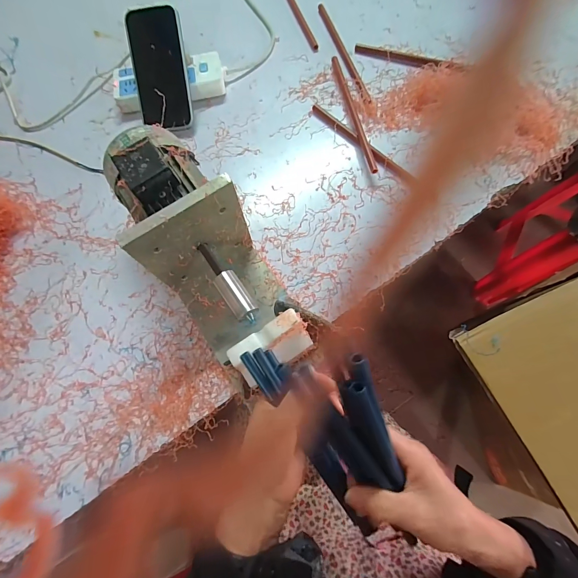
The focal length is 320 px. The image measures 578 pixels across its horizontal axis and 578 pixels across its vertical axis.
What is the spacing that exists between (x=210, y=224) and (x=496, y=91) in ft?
1.56

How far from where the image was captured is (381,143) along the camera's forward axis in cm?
46.3

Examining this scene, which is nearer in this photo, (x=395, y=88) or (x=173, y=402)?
(x=173, y=402)

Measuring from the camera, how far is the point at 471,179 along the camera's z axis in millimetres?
438

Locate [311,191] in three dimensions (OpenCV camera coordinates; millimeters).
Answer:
(32, -137, 444)

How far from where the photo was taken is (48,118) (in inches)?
20.00

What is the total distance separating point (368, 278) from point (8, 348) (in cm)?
45.1

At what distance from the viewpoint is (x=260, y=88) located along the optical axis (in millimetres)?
507

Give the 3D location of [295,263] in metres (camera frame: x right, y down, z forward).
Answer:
(0.008, -0.033, 0.410)

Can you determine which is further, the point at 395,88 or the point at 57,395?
the point at 395,88

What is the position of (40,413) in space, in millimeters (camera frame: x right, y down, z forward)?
(-285, 142, 363)

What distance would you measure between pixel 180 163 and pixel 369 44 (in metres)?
0.42

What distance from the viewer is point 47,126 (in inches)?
19.81

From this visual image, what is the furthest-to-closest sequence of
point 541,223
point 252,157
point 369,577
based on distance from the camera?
1. point 541,223
2. point 252,157
3. point 369,577

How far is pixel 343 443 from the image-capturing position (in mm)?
254

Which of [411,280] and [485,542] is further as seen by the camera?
[411,280]

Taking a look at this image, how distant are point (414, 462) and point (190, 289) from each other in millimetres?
296

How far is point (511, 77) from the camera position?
1.582 ft

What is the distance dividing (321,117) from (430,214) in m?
0.22

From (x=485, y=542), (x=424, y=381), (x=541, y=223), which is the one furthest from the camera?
(x=541, y=223)

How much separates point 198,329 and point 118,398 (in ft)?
0.38

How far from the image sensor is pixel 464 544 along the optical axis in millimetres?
247

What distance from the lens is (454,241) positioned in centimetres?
134.6
